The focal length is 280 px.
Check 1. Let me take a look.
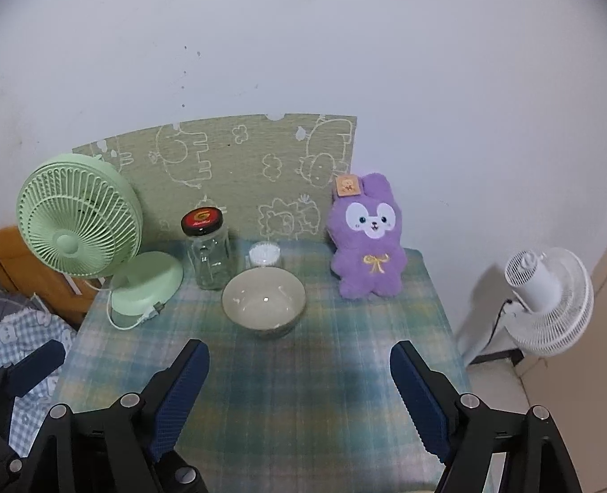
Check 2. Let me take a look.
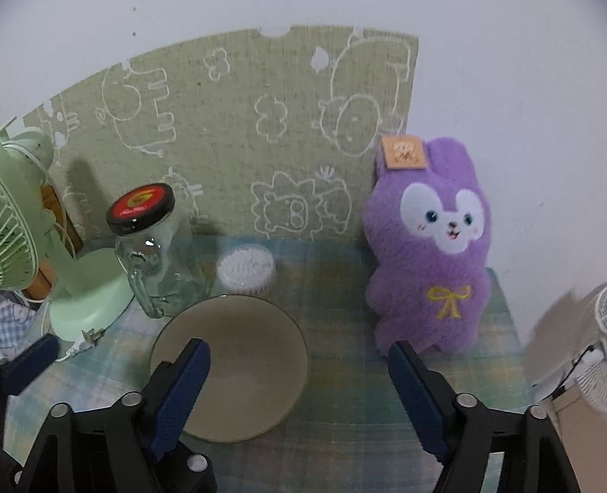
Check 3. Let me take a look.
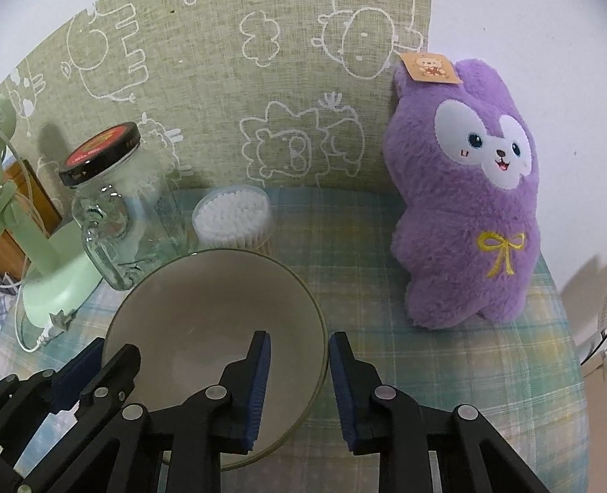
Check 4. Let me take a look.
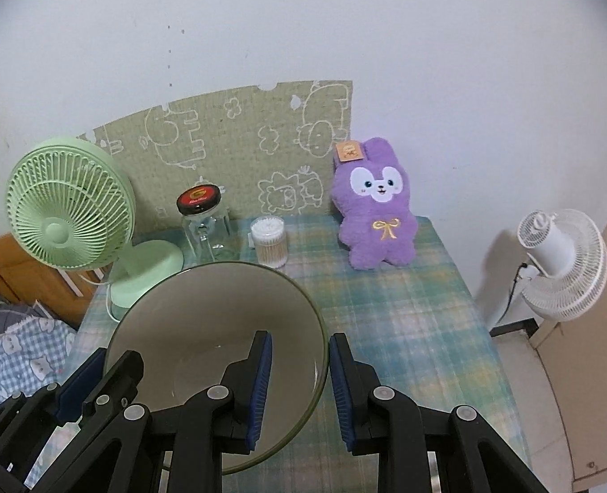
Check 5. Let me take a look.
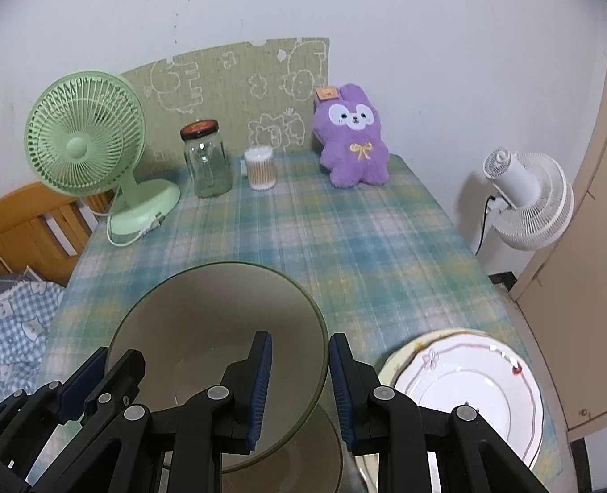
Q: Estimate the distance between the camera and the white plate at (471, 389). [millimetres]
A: 215 mm
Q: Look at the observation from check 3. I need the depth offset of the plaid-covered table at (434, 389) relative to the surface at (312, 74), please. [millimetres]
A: -52 mm
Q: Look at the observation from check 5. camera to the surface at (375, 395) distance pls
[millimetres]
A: 72 mm
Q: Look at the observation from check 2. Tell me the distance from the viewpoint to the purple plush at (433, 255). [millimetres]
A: 217 mm
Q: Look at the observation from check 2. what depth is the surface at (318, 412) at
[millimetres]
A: 212 mm
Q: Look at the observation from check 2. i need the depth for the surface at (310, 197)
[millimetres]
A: 334 mm
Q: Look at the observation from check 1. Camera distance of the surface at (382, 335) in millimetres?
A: 420 mm
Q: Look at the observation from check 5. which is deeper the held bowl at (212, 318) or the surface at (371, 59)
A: The surface at (371, 59)
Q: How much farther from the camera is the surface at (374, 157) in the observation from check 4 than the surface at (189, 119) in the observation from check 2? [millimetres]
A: 167 mm
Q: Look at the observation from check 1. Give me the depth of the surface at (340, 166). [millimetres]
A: 498 mm
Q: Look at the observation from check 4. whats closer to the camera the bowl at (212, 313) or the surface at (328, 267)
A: The bowl at (212, 313)
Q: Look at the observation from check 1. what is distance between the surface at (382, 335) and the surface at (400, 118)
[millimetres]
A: 379 mm
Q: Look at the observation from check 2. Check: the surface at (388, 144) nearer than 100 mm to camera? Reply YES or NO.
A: NO
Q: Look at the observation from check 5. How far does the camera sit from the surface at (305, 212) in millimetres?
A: 467 mm
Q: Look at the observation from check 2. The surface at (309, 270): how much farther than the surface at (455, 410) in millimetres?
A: 279 mm
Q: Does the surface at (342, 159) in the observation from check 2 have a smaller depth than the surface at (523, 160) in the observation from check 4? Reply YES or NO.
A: YES
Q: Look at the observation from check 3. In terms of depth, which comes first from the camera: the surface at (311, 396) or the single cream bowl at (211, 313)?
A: The surface at (311, 396)
